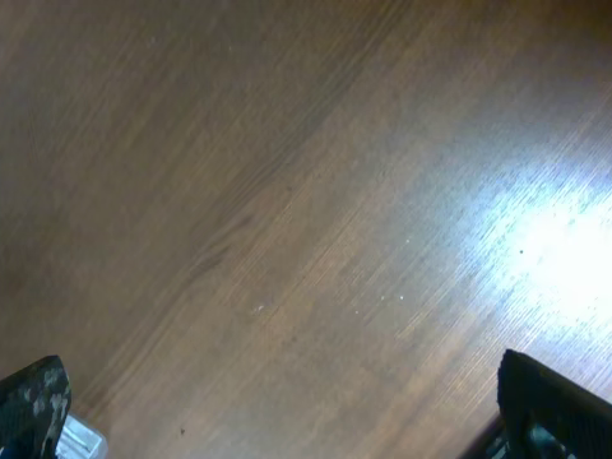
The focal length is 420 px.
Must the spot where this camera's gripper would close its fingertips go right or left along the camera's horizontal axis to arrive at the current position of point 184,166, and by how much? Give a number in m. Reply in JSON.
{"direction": "left", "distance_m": 0.108}

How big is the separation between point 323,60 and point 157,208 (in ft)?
0.685

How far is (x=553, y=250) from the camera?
0.409 metres

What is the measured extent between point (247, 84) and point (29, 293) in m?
0.301

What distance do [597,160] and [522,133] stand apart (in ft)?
0.239

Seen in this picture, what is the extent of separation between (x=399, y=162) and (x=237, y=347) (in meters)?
0.237

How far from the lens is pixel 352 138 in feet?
1.281

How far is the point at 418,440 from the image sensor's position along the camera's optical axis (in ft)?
1.392

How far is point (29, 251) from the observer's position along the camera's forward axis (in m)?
0.388

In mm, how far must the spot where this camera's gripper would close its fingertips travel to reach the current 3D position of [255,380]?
340

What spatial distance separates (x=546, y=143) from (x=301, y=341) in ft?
0.962

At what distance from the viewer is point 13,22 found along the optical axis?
36.6cm

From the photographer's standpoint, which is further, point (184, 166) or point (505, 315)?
point (505, 315)

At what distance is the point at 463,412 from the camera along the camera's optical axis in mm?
423

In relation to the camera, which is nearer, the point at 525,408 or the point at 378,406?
the point at 525,408

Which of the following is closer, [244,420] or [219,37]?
[219,37]

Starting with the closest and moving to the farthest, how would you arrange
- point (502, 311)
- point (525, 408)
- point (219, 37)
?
point (525, 408), point (219, 37), point (502, 311)

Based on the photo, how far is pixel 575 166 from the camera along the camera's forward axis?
0.401m

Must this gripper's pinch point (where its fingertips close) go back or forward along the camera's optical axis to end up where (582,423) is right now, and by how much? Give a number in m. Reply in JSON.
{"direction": "back", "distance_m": 0.026}

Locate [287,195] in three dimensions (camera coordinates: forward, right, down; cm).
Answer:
(39.3, -1.8, -3.2)

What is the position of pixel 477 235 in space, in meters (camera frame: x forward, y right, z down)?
(0.405, 0.160, 0.005)

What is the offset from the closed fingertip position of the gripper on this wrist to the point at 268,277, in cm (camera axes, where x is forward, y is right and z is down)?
(30.6, -2.8, 1.2)

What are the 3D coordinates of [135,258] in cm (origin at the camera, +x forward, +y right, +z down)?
(39.3, -16.8, 2.8)

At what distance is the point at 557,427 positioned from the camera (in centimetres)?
7.4

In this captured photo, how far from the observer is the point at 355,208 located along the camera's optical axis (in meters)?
0.397

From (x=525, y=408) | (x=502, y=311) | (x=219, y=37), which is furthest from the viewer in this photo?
(x=502, y=311)

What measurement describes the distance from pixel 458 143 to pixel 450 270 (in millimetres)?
120
